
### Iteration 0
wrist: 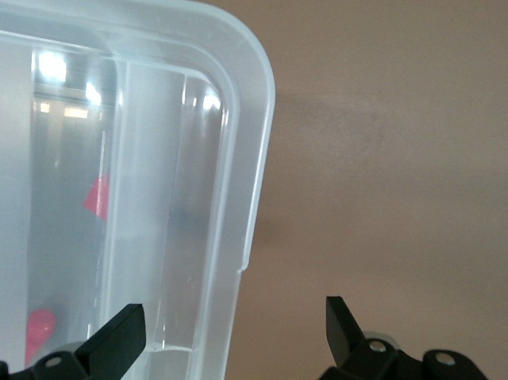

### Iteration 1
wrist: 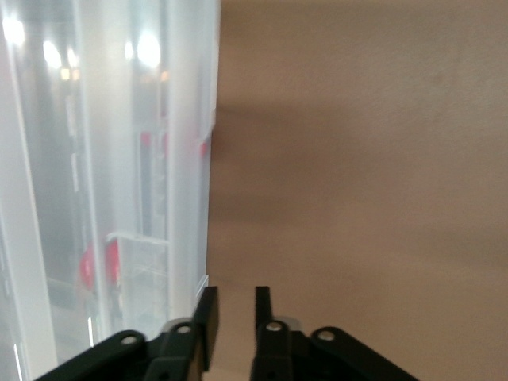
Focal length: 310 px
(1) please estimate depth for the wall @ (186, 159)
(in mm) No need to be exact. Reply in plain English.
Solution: In camera coordinates, the wall @ (186, 159) has a depth of 222mm.
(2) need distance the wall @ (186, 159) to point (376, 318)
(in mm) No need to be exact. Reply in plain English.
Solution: The real-world distance between the wall @ (186, 159) and point (376, 318) is approximately 255mm.
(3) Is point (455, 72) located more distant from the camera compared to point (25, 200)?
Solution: Yes.
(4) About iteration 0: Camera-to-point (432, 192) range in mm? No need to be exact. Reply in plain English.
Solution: The depth of point (432, 192) is 315mm.
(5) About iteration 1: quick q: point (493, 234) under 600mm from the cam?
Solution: Yes.
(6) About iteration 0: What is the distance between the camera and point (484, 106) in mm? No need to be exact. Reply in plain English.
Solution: In camera coordinates, point (484, 106) has a depth of 301mm.
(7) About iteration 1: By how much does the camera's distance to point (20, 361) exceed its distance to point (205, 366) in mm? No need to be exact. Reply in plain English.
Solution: Depth-wise, point (20, 361) exceeds point (205, 366) by 62mm.
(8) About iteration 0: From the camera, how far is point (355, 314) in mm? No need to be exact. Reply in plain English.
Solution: Measured from the camera, point (355, 314) is 336mm away.
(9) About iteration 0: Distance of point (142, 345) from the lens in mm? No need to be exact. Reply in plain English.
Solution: Relative to the camera, point (142, 345) sits at a depth of 149mm.
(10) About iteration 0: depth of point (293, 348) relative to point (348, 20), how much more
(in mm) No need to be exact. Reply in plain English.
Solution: The additional distance from the camera to point (293, 348), beyond point (348, 20), is 57mm.
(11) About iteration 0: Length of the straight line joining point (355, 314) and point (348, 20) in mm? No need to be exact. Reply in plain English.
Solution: Point (355, 314) and point (348, 20) sit about 301mm from each other.
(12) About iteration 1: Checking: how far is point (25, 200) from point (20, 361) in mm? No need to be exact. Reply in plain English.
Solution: The vector from point (25, 200) to point (20, 361) has a length of 103mm.
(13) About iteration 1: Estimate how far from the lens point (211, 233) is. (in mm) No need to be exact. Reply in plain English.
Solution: Point (211, 233) is at a depth of 338mm.
